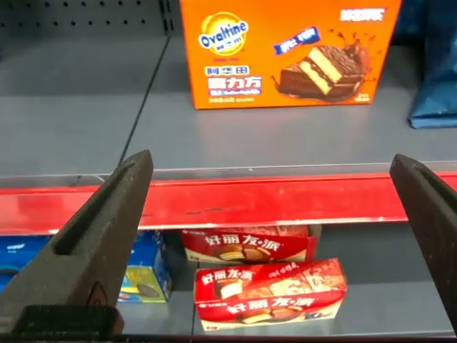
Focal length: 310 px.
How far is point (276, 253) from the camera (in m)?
0.594
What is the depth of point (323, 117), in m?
0.297
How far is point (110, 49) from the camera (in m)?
0.408
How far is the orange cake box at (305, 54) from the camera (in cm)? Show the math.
Actual span ≈ 17.8 cm
Endpoints: (186, 54), (386, 54)
Apparent span = 386 - 186 = 200 px
Distance from the camera = focal length * actual span / apparent span = 310 * 17.8 / 200 = 27.6 cm
